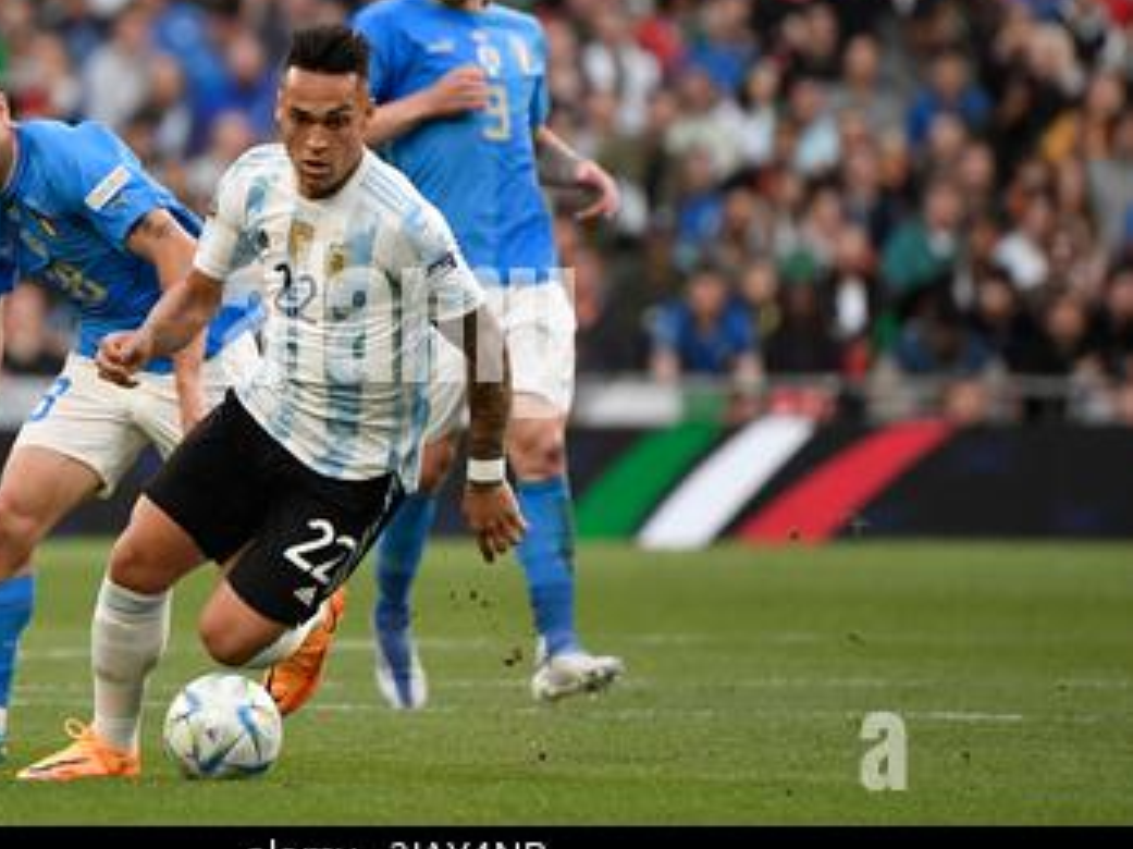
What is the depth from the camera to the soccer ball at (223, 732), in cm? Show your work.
Opposite edges: (163, 727), (283, 727)
Real size parallel to the image plane ≈ 33.0 cm
Size in pixels = 283 − 163 = 120 px
Focal length ≈ 3340 px
Depth = focal length × real size ÷ size in pixels = 3340 × 33.0 ÷ 120 = 918.5 cm
